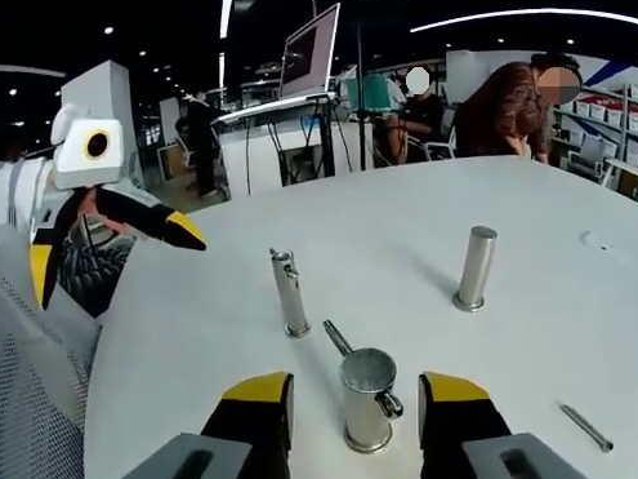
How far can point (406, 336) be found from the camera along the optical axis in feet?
0.569

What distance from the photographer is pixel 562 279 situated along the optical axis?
19.1 centimetres

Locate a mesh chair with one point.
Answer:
(10,366)

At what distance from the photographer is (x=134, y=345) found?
185mm

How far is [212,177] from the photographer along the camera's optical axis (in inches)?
134.58

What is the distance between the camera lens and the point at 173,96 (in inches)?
154.62

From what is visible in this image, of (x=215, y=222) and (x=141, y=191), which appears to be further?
(x=215, y=222)

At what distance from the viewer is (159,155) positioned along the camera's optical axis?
3979 millimetres

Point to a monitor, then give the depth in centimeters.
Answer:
[311, 52], 59.9 centimeters

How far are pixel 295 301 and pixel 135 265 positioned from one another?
0.280 meters

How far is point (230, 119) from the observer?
0.494 m

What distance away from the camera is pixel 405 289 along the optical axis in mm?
219

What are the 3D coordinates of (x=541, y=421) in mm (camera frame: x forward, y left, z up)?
(89, -125, -103)

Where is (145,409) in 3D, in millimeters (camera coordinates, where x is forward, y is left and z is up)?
(130, 121, -111)

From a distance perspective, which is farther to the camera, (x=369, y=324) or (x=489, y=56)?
(x=489, y=56)

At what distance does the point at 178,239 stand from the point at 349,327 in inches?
6.67

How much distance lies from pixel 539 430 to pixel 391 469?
89 mm

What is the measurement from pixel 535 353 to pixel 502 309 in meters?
0.051

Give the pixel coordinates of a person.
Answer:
(499, 109)

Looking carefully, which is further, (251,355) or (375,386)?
(251,355)
